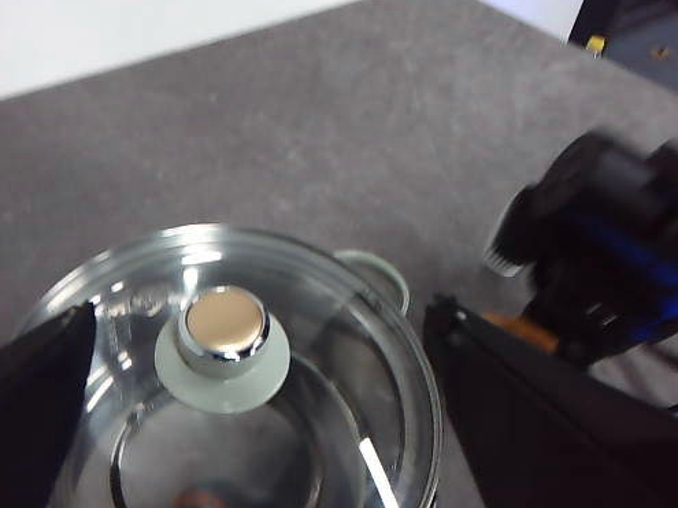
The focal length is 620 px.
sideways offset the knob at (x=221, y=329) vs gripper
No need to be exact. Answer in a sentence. The arm's lateral step to align the jaws with the knob at (x=221, y=329) is 2 cm to the left.
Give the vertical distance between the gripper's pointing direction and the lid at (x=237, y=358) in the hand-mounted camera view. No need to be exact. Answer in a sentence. In the gripper frame, the vertical correction needed to align with the lid at (x=237, y=358) is 11 cm down.
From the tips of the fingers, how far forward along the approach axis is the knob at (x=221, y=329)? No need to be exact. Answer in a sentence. The forward distance from the fingertips along the tool axis to the knob at (x=221, y=329) is 15 cm.
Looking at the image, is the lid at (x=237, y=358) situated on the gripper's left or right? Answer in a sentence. Relative to my fingers, the lid at (x=237, y=358) is on my left.
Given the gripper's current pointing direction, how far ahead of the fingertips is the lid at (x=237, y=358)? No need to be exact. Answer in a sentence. In the pointing direction, the distance still to close between the jaws and the lid at (x=237, y=358) is 14 cm.
